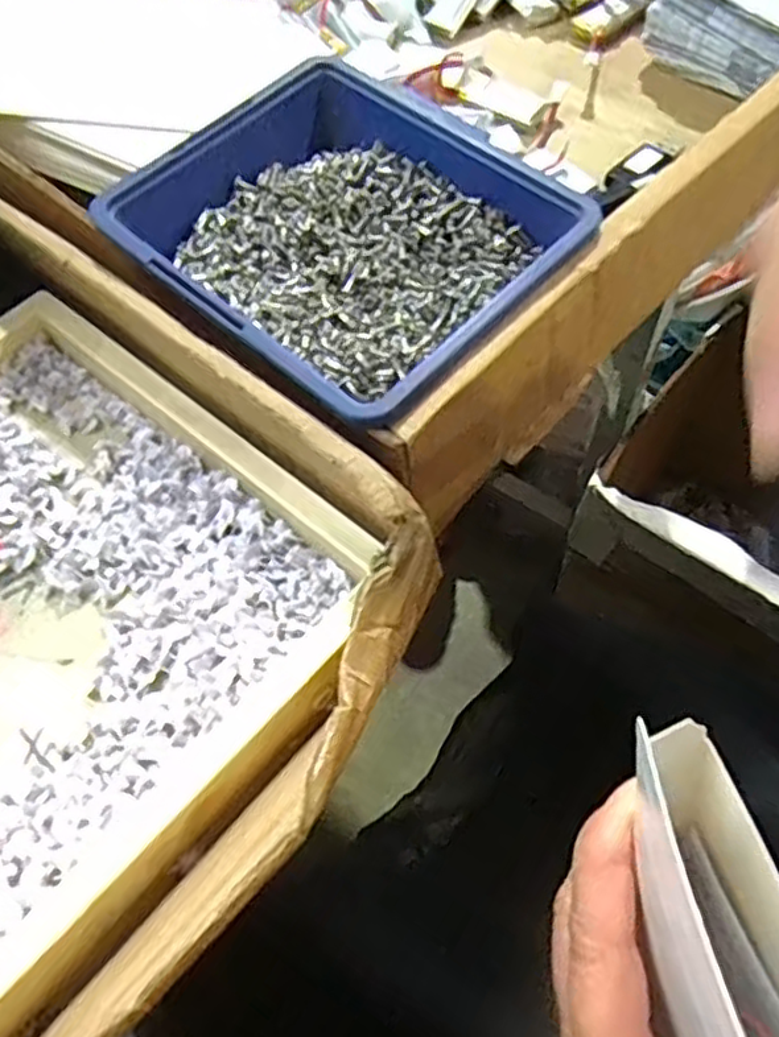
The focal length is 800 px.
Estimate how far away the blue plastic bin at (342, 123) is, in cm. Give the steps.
Edges: (92, 205), (598, 224)
Actual span ≈ 18.5 cm
Span in pixels = √((598 - 92)² + (224 - 205)²) = 506 px
Distance = focal length · actual span / span in pixels = 800 · 18.5 / 506 = 29.2 cm
